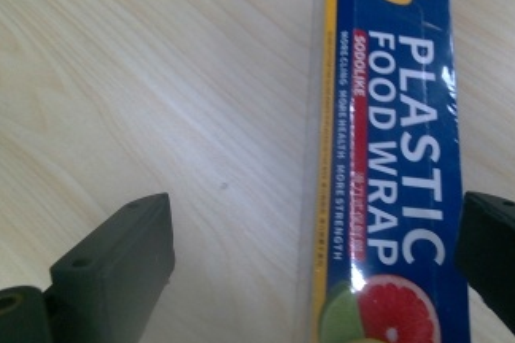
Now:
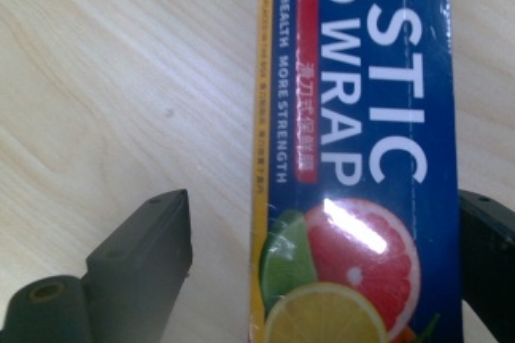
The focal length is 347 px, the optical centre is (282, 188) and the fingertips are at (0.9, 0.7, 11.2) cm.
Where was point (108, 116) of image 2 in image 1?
[173, 185]
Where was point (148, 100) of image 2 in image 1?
[207, 174]
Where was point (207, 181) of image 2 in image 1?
[253, 245]
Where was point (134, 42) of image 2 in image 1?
[198, 125]
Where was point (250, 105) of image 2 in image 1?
[292, 185]
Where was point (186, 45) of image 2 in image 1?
[242, 131]
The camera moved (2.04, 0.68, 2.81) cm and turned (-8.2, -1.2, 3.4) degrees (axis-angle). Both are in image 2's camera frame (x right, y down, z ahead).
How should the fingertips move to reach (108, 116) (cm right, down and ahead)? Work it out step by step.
Match in image 1: (173, 185)
Lens distortion: small
Without the rotation = (173, 185) rotated by (8.2, 1.2, -3.4) degrees = (178, 141)
Shift in x = 178 - 108 = 70 px
Pixels from centre = 178 - 282 = -104 px
Depth = (focal length * move right - pixels from centre * move ahead) / shift = (347 * 2.04 - (-104) * 2.81) / 70 = (707.88 - (-292.24)) / 70 = 1000.12 / 70 = 14.3 cm
Right of the camera = (x - centre x) * depth / focal length = (108 - 282) * 14.3 / 347 = -7.2 cm
Down from the camera = (y - centre y) * depth / focal length = (116 - 188) * 14.3 / 347 = -3.0 cm
Offset = (right, down, depth) - fingertips = (-7.2, -3.0, 14.3) - (0.9, 0.7, 11.2) = (-8.1, -3.7, 3.1) cm
Between the fingers? no
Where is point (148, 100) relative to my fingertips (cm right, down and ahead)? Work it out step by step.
Match in image 1: (207, 174)
Lens distortion: small
Without the rotation = (207, 174) rotated by (8.2, 1.2, -3.4) degrees = (211, 128)
Shift in x = 211 - 148 = 63 px
Pixels from centre = 211 - 282 = -71 px
Depth = (focal length * move right - pixels from centre * move ahead) / shift = (347 * 2.04 - (-71) * 2.81) / 63 = (707.88 - (-199.51)) / 63 = 907.39 / 63 = 14.4 cm
Right of the camera = (x - centre x) * depth / focal length = (148 - 282) * 14.4 / 347 = -5.6 cm
Down from the camera = (y - centre y) * depth / focal length = (100 - 188) * 14.4 / 347 = -3.7 cm
Offset = (right, down, depth) - fingertips = (-5.6, -3.7, 14.4) - (0.9, 0.7, 11.2) = (-6.5, -4.4, 3.2) cm
Between the fingers? no
